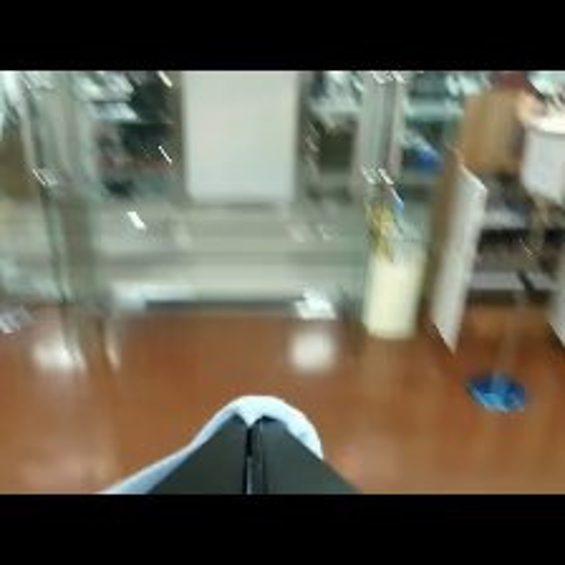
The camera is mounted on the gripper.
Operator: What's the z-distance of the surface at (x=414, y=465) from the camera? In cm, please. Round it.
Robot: The camera is 98 cm from the surface at (x=414, y=465).
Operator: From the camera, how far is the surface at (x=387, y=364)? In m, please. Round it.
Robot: The depth is 1.25 m.
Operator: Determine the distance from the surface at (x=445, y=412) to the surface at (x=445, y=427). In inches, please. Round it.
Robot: About 2 in apart.
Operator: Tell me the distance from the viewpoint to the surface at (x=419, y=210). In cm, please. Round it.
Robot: Its depth is about 134 cm.
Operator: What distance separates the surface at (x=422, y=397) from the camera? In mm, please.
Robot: Around 1142 mm.
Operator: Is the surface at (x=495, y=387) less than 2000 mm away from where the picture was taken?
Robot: Yep
